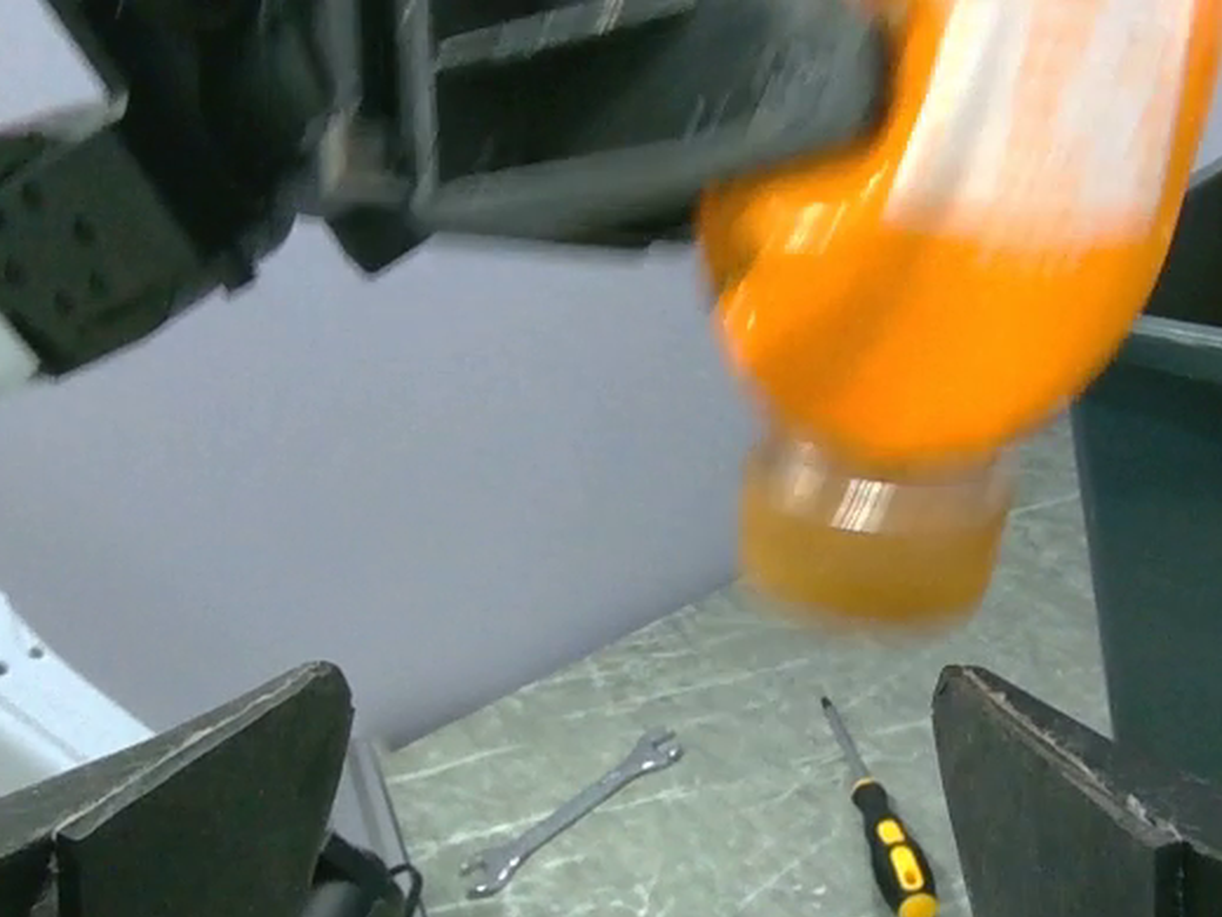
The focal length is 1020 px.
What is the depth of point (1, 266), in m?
0.25
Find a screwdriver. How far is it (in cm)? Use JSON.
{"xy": [889, 847], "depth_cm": 56.1}
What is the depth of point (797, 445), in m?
0.15
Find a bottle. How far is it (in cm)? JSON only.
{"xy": [948, 259], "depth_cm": 12.8}
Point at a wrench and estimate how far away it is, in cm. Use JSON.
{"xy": [572, 812], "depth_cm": 68.7}
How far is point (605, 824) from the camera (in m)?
0.67
